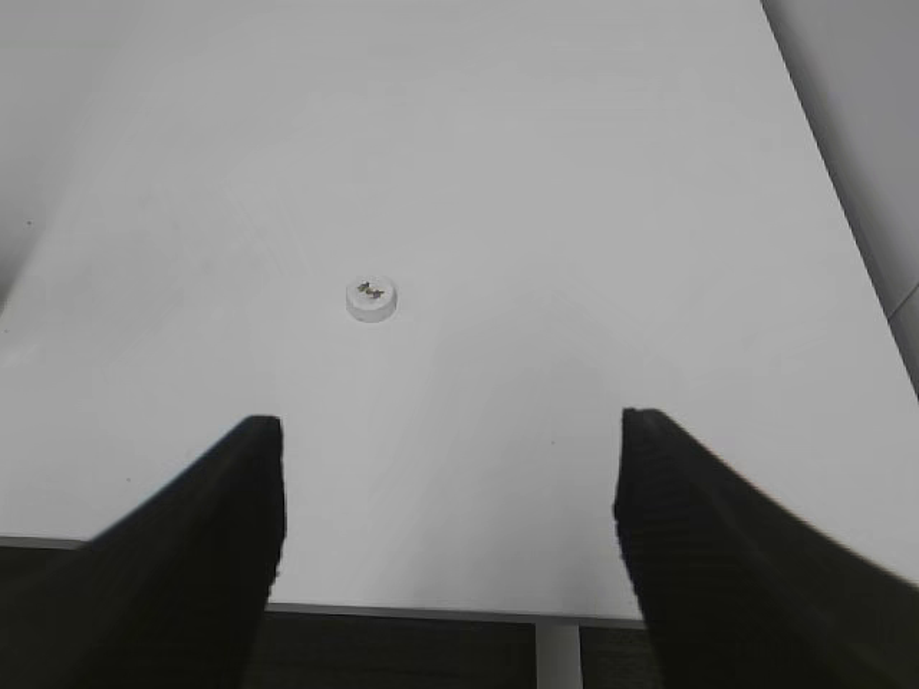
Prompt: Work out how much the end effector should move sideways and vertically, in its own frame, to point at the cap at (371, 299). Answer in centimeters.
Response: Shift 4.7 cm to the left and 9.5 cm down.

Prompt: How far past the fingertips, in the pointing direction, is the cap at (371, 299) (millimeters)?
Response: About 300 mm.

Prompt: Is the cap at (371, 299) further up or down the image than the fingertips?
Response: The cap at (371, 299) is further up in the image.

